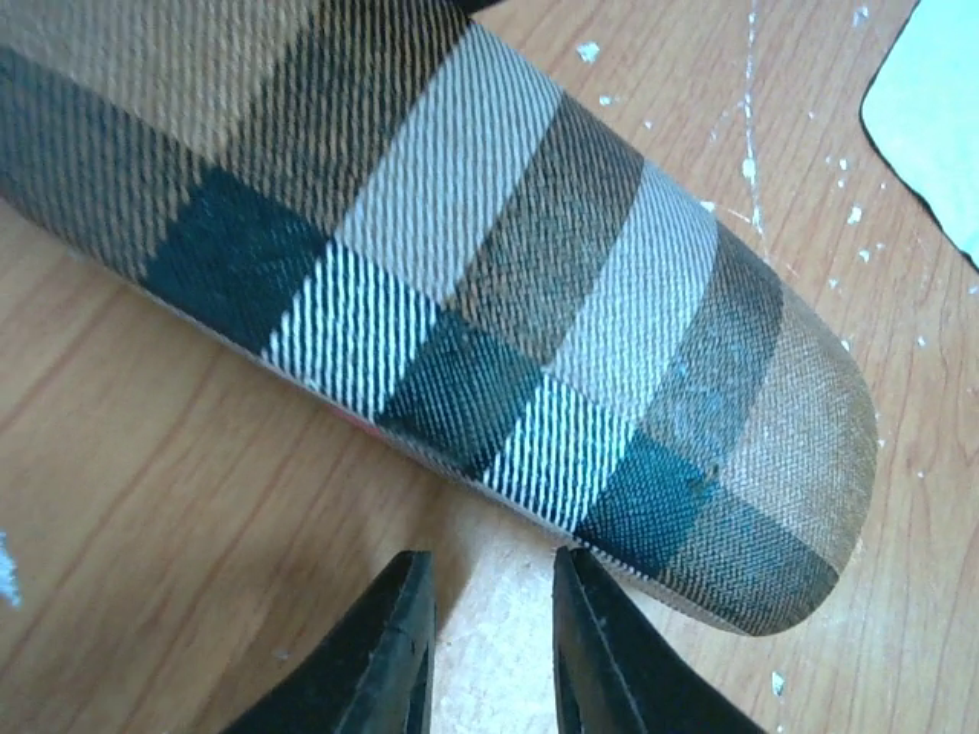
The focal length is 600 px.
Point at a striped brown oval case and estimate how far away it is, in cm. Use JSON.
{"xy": [348, 182], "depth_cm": 7.6}
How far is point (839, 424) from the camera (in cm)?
10.4
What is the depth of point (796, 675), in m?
0.137
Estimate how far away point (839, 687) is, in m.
0.141
